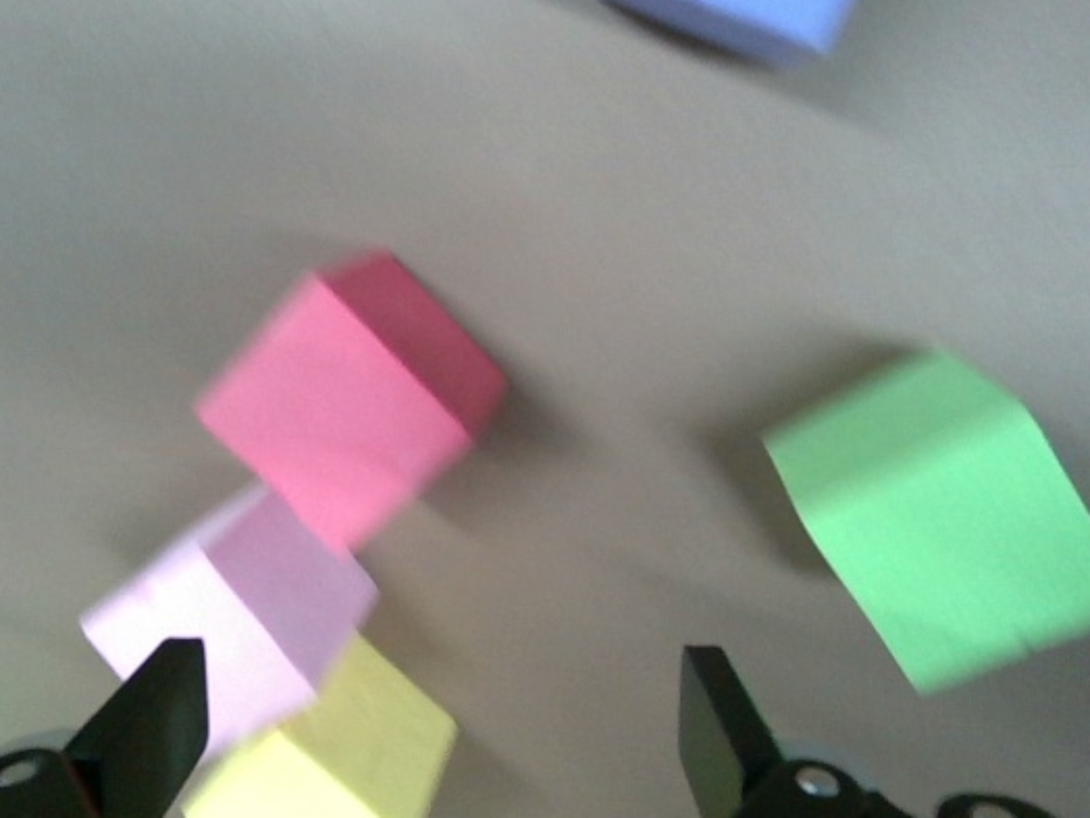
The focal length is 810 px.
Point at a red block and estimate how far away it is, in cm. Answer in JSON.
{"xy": [354, 398], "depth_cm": 22.0}
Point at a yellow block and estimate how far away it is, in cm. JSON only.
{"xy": [323, 779], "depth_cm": 26.2}
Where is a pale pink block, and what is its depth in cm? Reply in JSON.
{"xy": [229, 619], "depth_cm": 25.0}
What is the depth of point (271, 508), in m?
0.286
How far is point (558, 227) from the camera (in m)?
0.258
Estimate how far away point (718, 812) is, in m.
0.119
